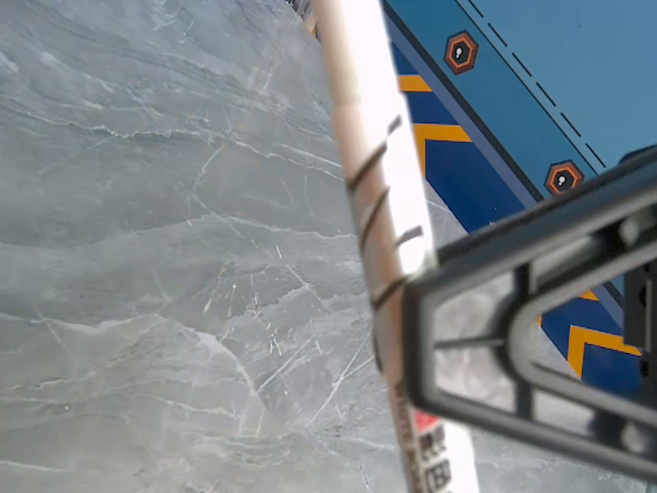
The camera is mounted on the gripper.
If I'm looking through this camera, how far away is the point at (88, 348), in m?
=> 0.305 m.
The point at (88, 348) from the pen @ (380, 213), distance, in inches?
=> 11.1 in.
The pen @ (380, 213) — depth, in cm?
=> 6.6 cm.
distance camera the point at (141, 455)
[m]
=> 0.283 m.
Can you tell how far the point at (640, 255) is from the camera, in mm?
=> 63 mm.
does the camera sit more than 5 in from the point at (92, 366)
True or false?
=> True.
